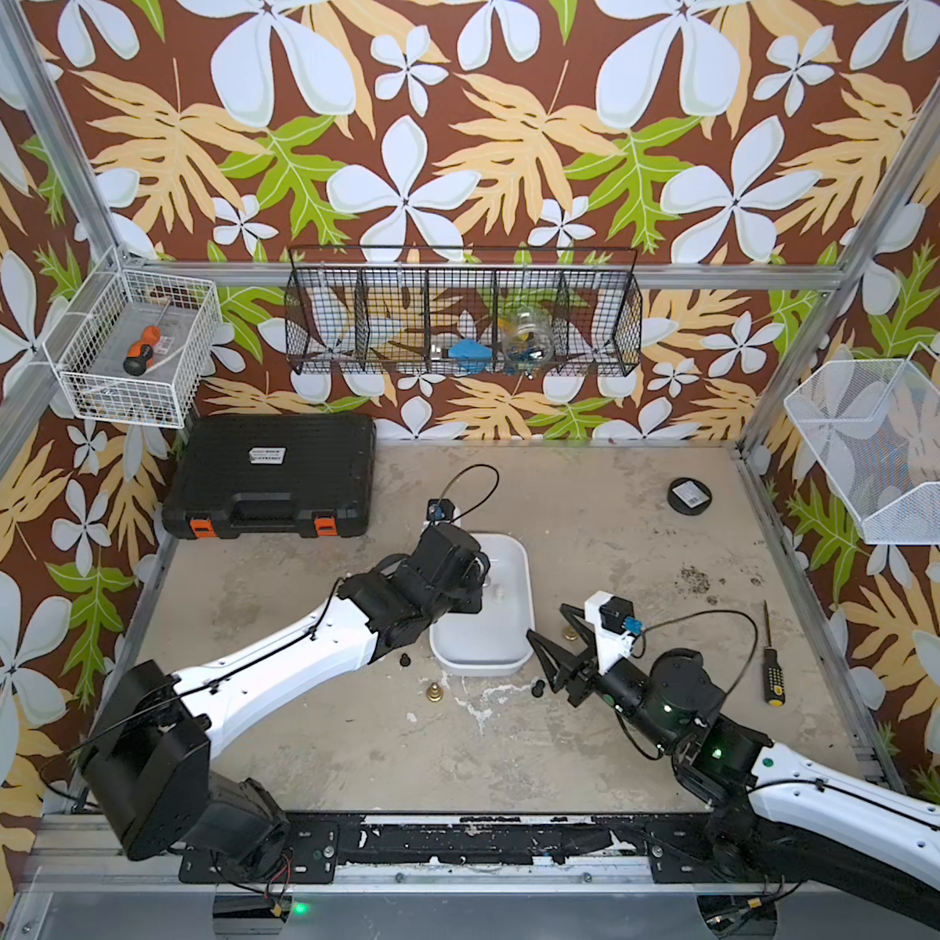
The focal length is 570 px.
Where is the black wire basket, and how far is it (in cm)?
(403, 309), 101.0 cm
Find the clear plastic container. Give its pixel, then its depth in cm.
(528, 338), 100.0 cm
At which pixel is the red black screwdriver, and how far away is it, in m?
(139, 354), 0.809 m
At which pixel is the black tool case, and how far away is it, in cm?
(229, 475), 110.7 cm
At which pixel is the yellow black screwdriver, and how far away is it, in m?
(771, 672), 0.892 m
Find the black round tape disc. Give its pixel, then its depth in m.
(688, 495), 1.127 m
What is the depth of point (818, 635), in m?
0.996
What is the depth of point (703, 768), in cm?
60.1
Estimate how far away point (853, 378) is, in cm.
96.7
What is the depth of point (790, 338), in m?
1.069
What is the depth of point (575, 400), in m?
1.190
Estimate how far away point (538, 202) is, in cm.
87.6
